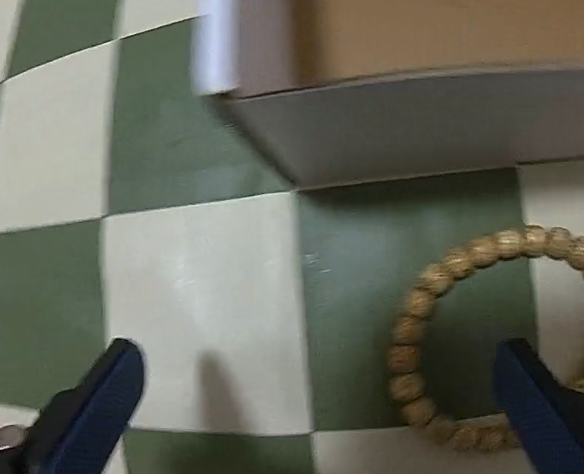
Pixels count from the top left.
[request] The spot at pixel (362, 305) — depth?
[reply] ~5.5in
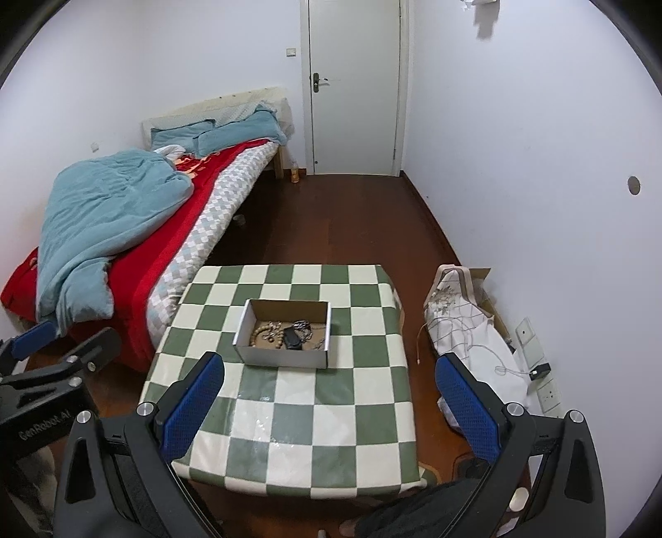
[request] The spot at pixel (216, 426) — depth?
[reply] ~15.3in
